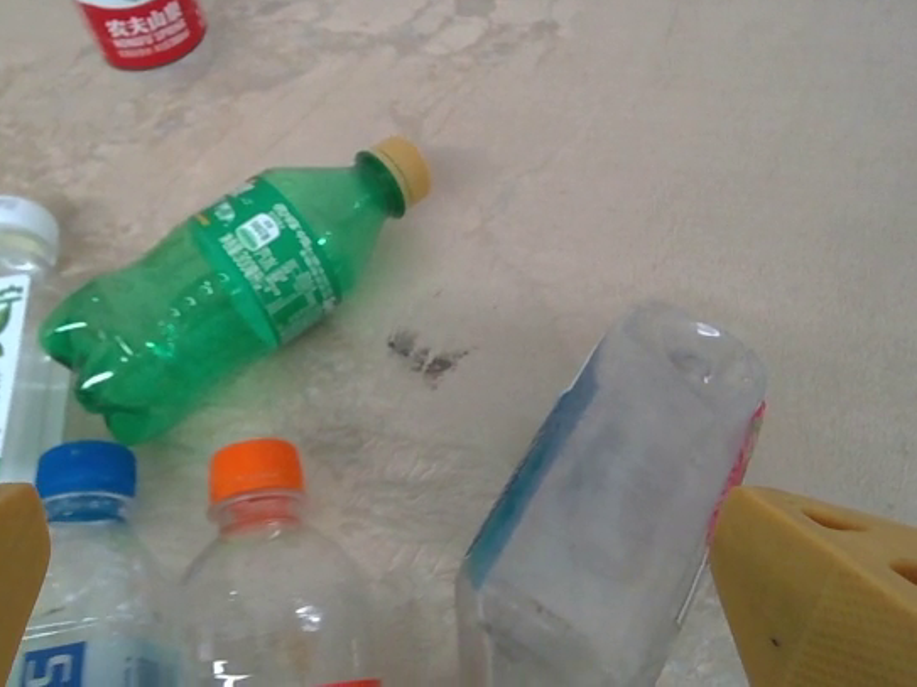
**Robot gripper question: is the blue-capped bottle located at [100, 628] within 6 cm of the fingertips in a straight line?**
No.

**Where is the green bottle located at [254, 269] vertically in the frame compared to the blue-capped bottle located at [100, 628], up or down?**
up

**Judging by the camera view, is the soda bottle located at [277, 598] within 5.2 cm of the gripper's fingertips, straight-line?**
No.

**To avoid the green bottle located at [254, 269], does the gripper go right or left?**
right

